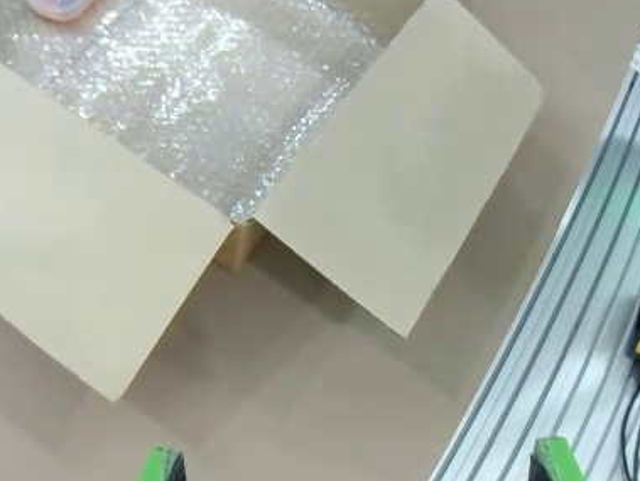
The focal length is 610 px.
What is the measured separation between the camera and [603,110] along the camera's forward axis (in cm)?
56.4

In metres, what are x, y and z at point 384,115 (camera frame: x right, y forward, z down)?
(0.041, 0.393, -0.082)

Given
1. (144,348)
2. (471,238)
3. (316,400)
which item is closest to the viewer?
(144,348)

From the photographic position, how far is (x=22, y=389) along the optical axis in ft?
1.30

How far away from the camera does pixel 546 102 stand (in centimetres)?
55.2

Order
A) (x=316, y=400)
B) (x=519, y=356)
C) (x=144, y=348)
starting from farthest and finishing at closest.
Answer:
(x=519, y=356), (x=316, y=400), (x=144, y=348)

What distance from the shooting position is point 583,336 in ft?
2.09

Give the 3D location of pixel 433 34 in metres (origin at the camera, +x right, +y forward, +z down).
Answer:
(0.081, 0.424, -0.151)

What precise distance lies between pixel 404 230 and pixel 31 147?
9.59 inches

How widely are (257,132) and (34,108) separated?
0.18 m

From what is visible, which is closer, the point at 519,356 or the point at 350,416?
the point at 350,416

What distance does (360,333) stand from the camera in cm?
45.0

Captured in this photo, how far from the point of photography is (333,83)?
0.51 m

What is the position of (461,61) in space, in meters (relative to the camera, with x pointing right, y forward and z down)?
(0.102, 0.429, -0.132)

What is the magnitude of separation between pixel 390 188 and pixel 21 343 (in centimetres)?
28.4

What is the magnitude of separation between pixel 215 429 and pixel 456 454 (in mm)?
276

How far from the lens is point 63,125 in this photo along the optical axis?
36.0 centimetres

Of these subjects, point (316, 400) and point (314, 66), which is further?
point (314, 66)

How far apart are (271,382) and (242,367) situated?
23 millimetres

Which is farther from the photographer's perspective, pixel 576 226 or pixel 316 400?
pixel 576 226

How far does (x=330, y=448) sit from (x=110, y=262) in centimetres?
20.0

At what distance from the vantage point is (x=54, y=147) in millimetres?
358

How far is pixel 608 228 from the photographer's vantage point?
2.277 ft
